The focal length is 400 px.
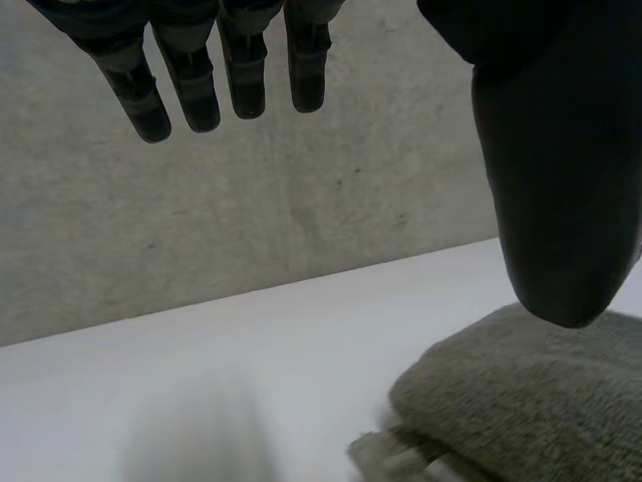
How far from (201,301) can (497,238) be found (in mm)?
580

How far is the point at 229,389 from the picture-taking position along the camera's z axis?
0.351 m

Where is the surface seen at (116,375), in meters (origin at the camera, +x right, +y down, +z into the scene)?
(-0.211, 0.134, 0.402)

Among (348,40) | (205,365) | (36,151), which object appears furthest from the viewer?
(348,40)

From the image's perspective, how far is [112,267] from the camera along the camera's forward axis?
1.850 ft

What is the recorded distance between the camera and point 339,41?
62.8 centimetres

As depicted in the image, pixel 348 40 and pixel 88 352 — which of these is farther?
pixel 348 40

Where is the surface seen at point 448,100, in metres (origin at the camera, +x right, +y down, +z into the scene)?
(0.231, -0.262, 0.715)

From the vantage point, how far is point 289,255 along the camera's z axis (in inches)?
25.69

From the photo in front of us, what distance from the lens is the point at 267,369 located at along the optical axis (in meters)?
0.380

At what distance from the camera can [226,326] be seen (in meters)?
0.496

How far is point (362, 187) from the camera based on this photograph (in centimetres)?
68.1

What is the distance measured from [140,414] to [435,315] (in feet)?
1.036

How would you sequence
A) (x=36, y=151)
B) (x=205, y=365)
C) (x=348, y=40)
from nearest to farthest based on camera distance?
(x=205, y=365), (x=36, y=151), (x=348, y=40)

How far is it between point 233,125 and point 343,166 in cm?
19.0

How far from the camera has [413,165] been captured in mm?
710

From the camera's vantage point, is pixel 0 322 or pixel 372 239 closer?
pixel 0 322

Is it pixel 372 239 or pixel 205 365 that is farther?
pixel 372 239

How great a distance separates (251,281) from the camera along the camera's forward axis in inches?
25.07

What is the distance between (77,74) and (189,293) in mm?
335

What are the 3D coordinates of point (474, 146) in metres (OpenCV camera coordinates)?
(0.292, -0.188, 0.749)

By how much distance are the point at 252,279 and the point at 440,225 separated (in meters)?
0.368

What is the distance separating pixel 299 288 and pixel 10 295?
0.395 m
